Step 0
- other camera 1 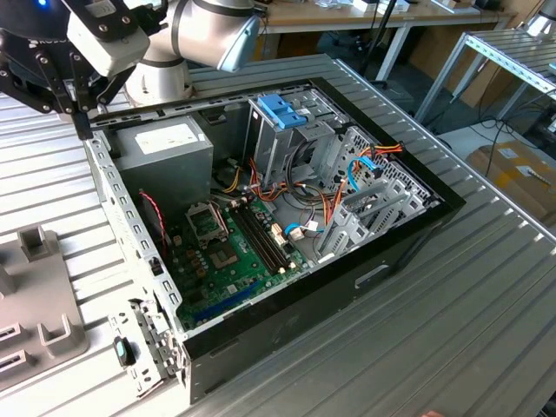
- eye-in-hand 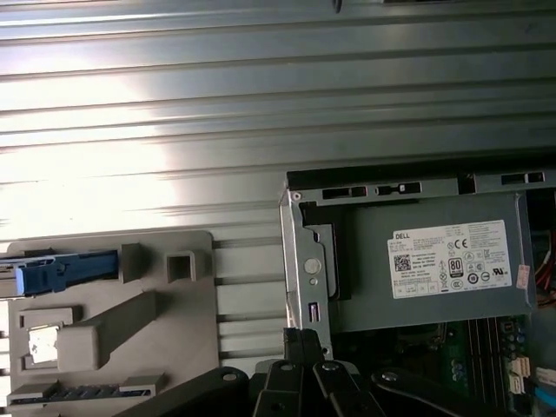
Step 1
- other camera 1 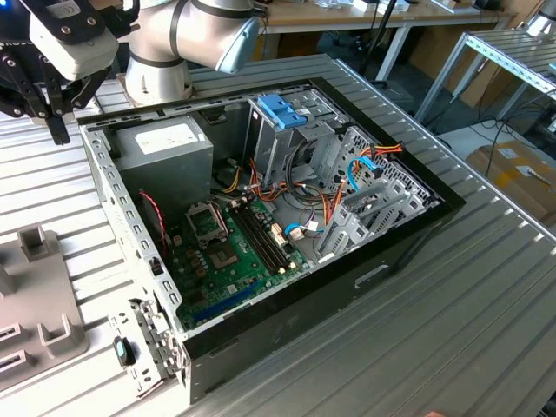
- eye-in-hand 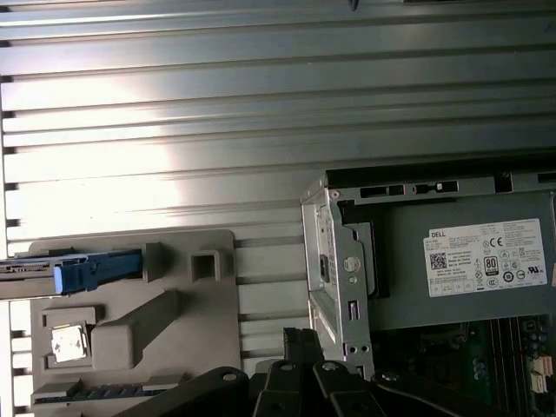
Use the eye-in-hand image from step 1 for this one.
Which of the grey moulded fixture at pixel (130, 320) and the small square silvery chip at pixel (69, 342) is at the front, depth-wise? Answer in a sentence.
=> Of the grey moulded fixture at pixel (130, 320) and the small square silvery chip at pixel (69, 342), the shallower in depth is the grey moulded fixture.
